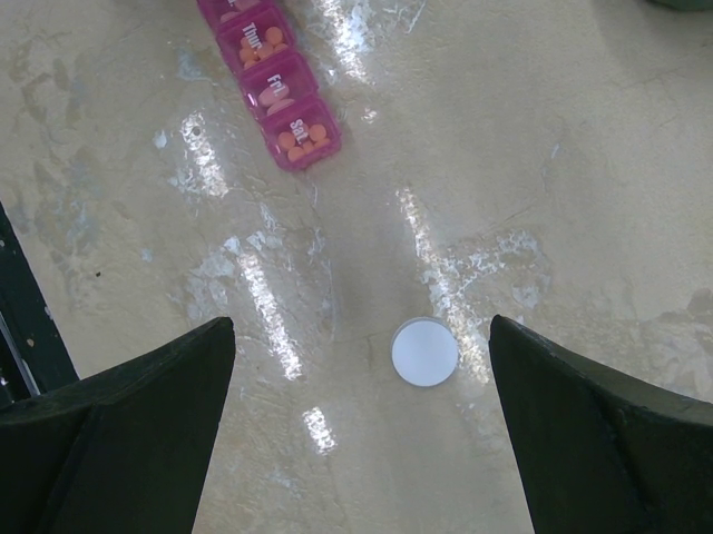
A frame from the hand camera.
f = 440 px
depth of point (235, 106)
26.2 centimetres
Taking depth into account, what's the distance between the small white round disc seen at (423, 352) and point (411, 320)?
2.1 centimetres
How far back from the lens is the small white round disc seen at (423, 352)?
25.4 centimetres
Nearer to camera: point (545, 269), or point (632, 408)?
point (632, 408)
